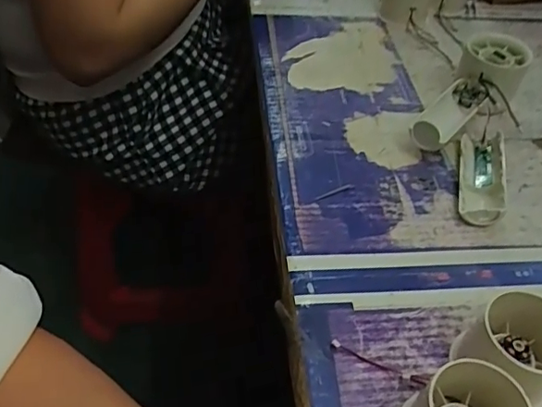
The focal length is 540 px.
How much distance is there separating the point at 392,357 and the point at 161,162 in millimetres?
429

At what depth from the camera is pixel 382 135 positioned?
0.458m

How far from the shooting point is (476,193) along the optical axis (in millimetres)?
414

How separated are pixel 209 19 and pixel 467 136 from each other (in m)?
0.411

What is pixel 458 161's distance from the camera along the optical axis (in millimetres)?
440

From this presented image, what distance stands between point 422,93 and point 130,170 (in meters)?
0.370

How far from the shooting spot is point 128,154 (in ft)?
2.194

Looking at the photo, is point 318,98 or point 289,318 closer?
point 289,318

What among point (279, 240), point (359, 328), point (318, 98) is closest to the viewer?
point (359, 328)

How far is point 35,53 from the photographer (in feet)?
1.892

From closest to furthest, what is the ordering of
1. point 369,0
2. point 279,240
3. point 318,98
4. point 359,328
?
point 359,328 < point 279,240 < point 318,98 < point 369,0

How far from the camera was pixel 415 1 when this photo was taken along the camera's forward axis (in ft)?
1.883

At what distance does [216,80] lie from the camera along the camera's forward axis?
0.663 m

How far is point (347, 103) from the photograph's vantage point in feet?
1.633

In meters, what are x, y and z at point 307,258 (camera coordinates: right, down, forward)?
(0.025, 0.038, 0.369)

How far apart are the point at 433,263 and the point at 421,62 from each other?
0.258 meters

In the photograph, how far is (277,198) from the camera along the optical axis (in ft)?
1.343

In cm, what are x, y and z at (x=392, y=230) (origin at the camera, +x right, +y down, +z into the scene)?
(8.8, 2.0, 39.1)

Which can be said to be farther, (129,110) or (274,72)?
(129,110)

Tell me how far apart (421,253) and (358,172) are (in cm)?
8.6

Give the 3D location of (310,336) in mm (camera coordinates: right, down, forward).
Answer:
(24, 82, 330)

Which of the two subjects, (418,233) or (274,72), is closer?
(418,233)
